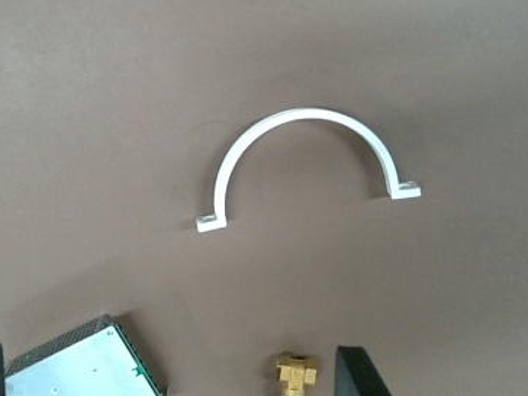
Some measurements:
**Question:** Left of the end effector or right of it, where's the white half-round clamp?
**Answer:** My answer: right.

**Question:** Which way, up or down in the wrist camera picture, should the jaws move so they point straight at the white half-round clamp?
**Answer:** In the picture, up.

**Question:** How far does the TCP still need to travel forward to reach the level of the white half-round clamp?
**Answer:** Still 0.327 metres.

